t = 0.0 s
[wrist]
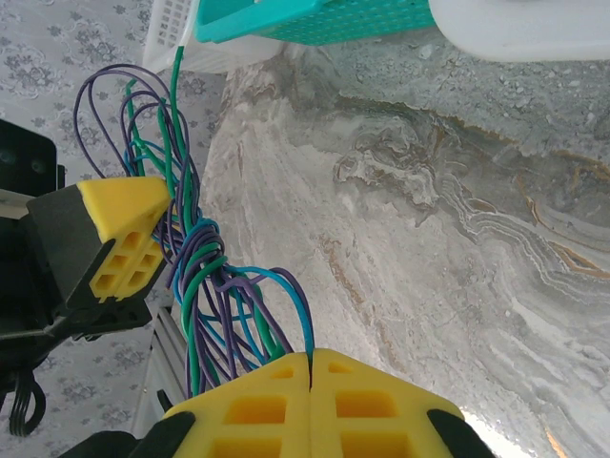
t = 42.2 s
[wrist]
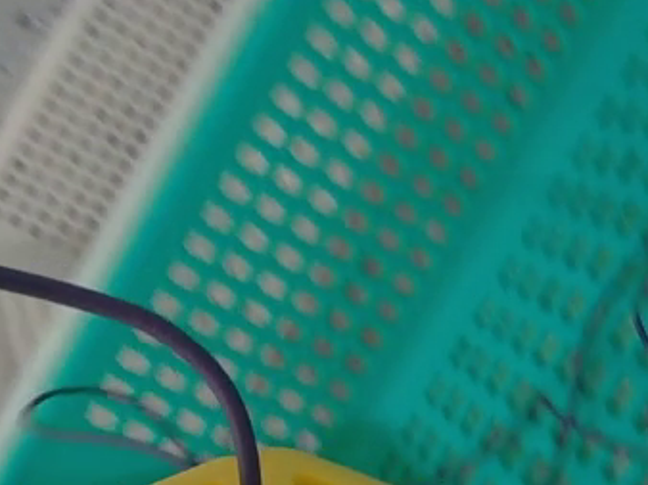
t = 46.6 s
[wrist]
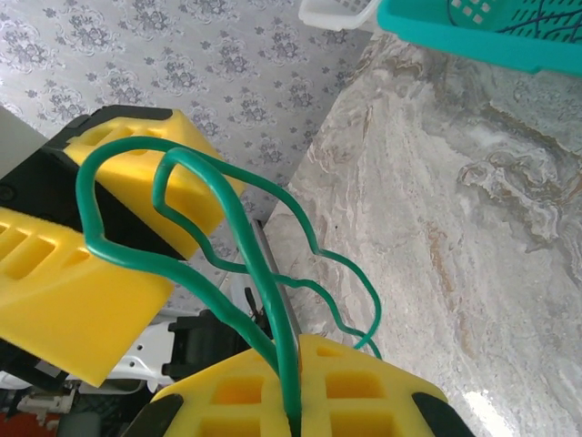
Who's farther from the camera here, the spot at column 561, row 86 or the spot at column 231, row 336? the spot at column 231, row 336
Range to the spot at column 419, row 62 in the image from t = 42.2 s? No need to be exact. 9 inches
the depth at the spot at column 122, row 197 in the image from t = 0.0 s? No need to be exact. 7 inches
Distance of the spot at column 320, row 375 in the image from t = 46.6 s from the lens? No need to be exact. 3 inches
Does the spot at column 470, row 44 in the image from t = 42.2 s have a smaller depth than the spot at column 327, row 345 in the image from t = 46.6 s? no
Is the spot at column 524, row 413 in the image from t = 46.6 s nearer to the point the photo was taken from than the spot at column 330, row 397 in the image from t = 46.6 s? no
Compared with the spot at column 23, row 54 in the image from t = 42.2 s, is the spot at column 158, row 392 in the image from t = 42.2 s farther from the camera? no
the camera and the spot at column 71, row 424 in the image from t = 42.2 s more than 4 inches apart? yes
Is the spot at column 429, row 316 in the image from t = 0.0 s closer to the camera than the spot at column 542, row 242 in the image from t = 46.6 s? yes
